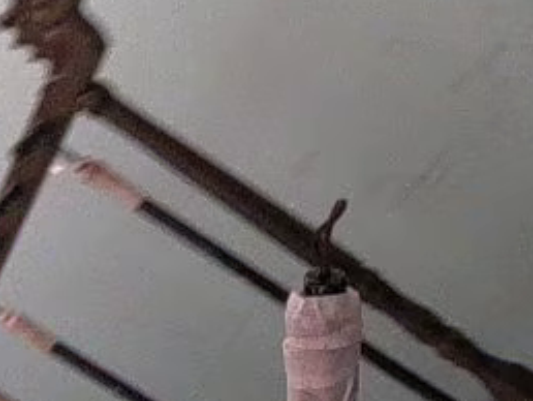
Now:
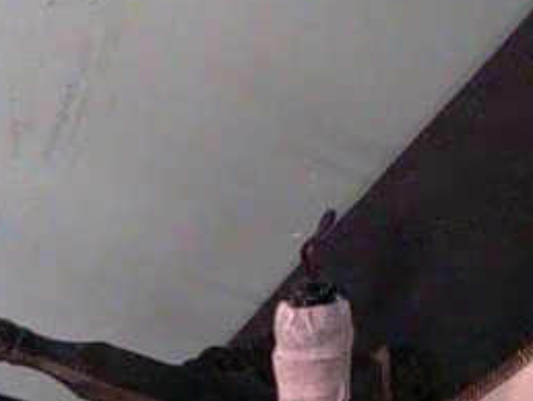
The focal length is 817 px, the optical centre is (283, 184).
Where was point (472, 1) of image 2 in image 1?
out of view
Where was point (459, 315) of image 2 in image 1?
out of view
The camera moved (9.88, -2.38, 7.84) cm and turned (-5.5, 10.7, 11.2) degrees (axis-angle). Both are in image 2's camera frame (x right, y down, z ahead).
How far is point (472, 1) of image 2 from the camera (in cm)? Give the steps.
Match in image 1: out of view, so can't triangulate
Estimated depth ≈ 36.2 cm
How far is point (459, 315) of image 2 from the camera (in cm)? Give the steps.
Match in image 1: out of view, so can't triangulate
Estimated depth ≈ 32.4 cm
